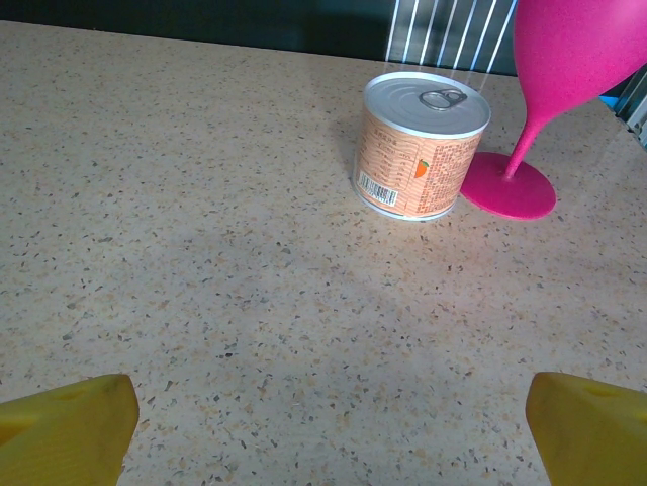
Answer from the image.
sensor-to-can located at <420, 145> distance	22.0cm
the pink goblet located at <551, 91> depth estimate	22.4cm
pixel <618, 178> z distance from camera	31.3cm
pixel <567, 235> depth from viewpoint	26.2cm
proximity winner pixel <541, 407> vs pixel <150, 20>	pixel <541, 407>
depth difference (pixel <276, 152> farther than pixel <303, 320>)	9.5cm
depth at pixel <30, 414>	7.3cm
